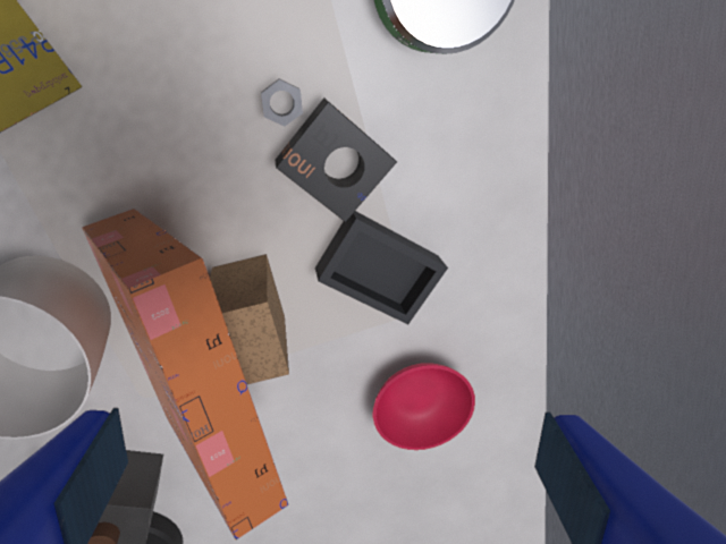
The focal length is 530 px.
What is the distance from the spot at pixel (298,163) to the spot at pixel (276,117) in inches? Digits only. 1.3
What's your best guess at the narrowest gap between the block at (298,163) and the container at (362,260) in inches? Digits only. 0.2
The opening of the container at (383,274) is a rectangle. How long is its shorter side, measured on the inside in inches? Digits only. 1.6
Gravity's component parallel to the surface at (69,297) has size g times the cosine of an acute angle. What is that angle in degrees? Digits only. 4
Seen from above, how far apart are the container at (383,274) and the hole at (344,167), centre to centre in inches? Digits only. 3.4
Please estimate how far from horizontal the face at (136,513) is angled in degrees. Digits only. 2
